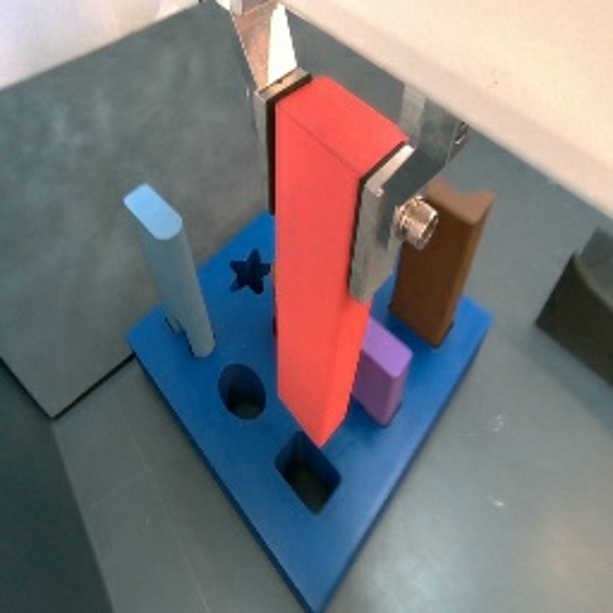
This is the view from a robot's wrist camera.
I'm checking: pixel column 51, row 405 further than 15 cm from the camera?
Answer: yes
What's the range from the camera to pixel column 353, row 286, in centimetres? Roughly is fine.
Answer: 13 cm
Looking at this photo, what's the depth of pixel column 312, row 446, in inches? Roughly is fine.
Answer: 11 in
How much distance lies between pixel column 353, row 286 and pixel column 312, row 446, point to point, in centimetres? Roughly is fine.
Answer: 17 cm
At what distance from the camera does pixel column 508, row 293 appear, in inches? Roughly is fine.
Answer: 16 in
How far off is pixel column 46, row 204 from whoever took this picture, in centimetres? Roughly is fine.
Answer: 33 cm
